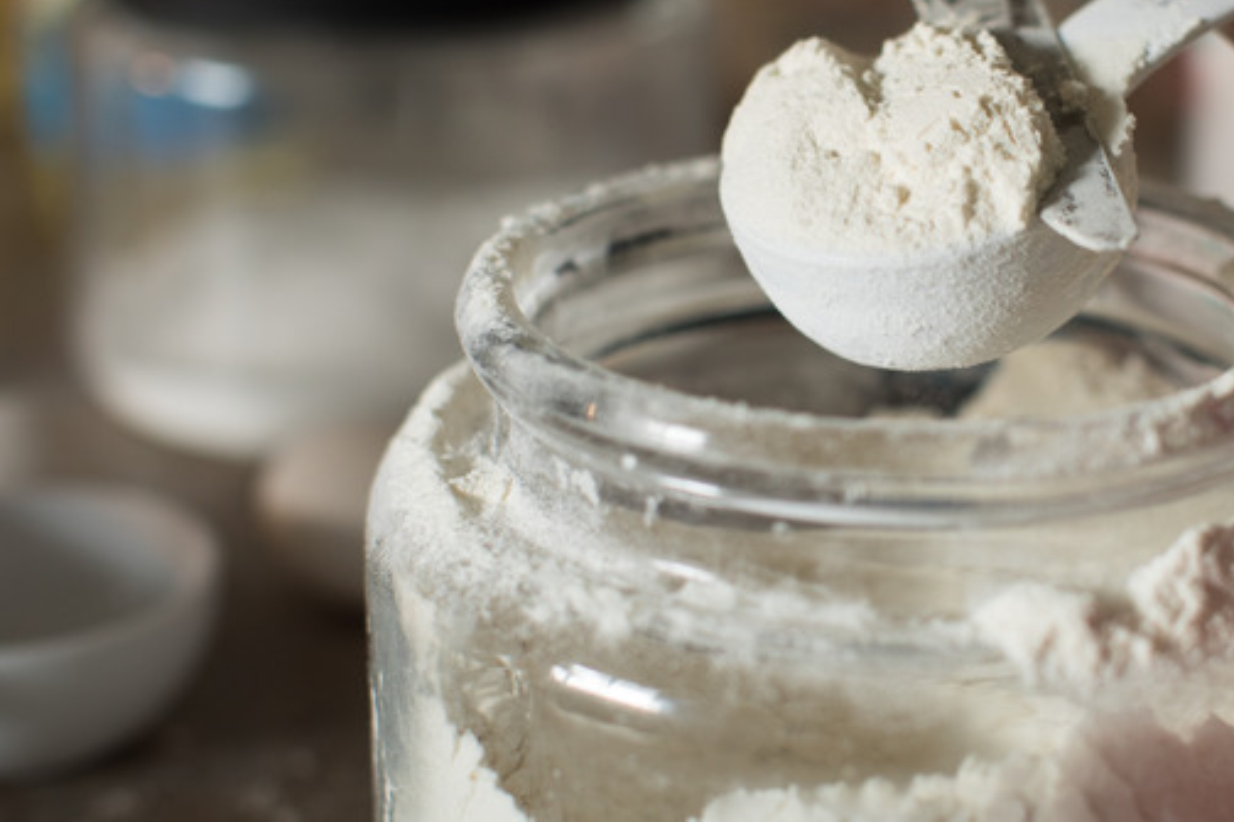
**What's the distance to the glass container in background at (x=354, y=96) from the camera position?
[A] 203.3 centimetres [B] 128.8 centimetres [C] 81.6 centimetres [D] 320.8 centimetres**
[C]

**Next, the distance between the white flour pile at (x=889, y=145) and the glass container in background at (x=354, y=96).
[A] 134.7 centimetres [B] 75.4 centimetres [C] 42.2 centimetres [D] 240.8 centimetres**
[C]

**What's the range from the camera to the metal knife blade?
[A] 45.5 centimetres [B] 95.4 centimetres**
[A]

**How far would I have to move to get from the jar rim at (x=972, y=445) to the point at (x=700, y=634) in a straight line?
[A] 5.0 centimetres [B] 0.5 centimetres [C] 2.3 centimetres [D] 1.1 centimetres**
[A]

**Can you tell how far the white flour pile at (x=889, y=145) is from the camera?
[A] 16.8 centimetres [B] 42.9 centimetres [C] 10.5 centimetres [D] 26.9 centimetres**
[B]

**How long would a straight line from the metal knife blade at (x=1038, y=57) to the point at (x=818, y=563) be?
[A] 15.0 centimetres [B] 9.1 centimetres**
[B]

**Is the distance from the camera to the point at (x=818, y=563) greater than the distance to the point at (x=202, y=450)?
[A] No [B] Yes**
[A]

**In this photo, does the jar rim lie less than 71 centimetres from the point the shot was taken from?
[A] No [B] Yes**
[B]

